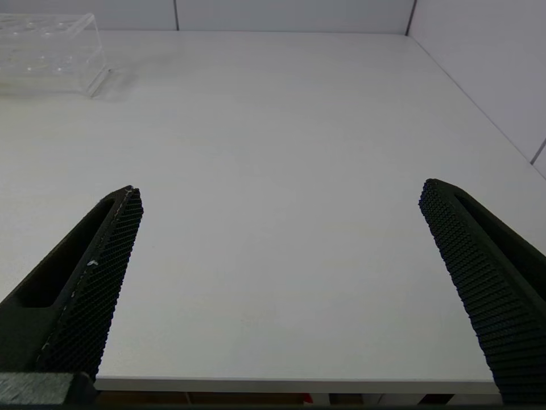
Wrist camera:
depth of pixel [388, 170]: 38.9 cm
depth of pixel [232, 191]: 35.4 cm
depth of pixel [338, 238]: 31.6 cm
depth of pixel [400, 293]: 28.0 cm
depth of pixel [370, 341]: 25.2 cm
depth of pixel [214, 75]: 54.7 cm
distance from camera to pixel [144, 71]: 55.0 cm
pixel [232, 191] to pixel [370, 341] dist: 18.0 cm
